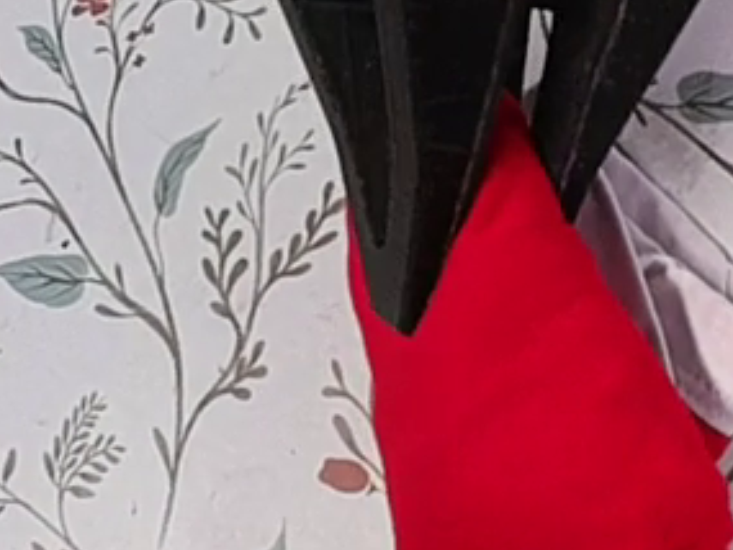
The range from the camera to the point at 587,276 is 134 mm.
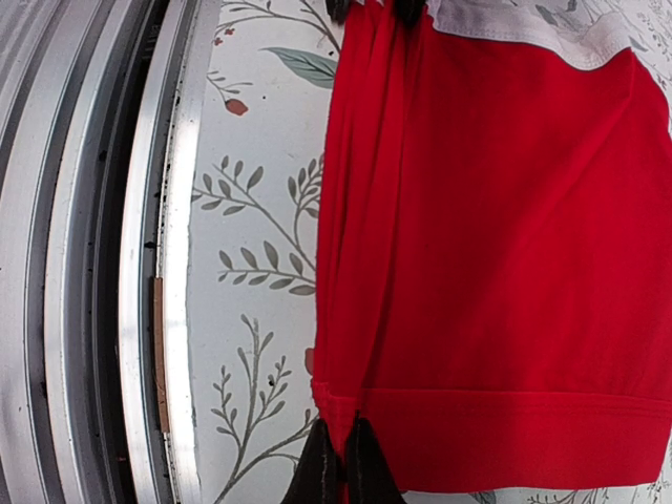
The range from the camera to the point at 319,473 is 66 mm.
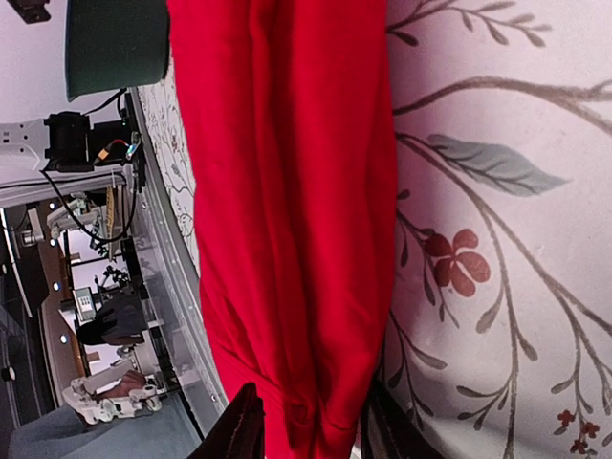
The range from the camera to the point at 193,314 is 293 mm.
